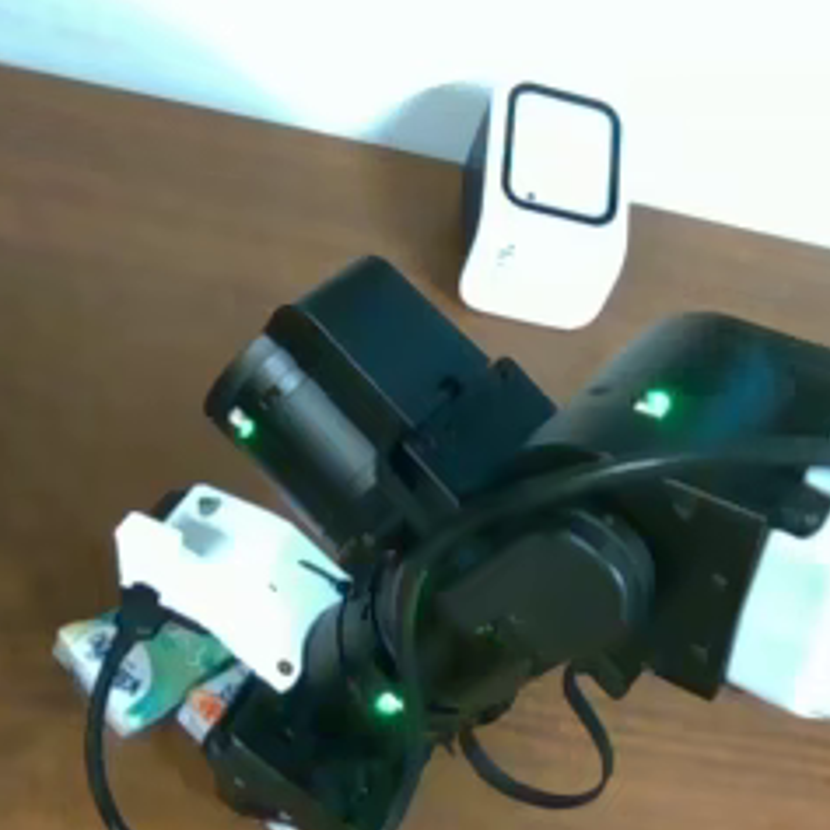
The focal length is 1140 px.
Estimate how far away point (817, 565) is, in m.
0.238
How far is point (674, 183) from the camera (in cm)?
78.1
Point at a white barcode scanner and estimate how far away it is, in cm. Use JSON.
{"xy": [544, 173], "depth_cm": 65.8}
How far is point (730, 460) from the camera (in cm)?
24.7
